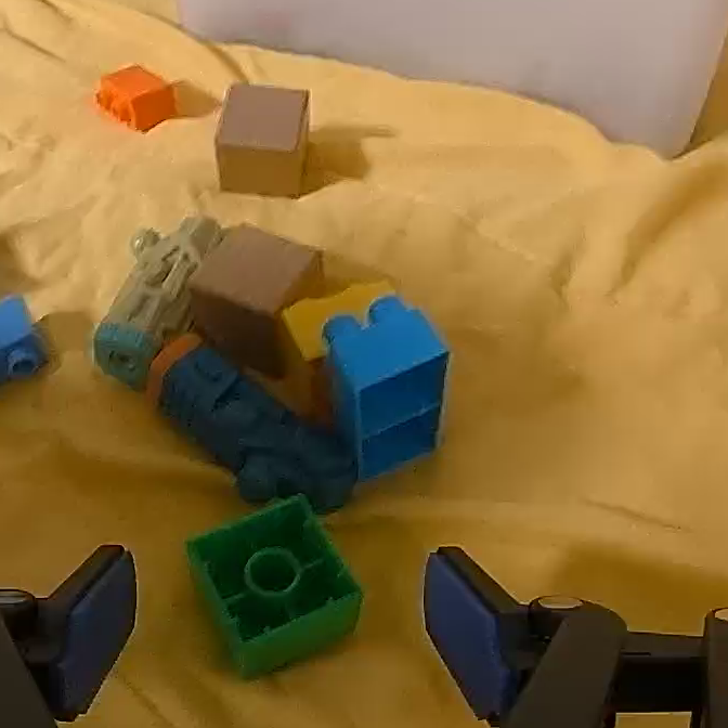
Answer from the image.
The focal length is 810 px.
**Question:** Does the left half of the photo contain less or more of the yellow cloth at [672, 341] than the right half?
**Answer:** less

**Question:** If a printer prints this photo starting from its top edge, which of the tan cube at [262, 138] or the green square block at [273, 585] gets printed first?
**Answer:** the tan cube

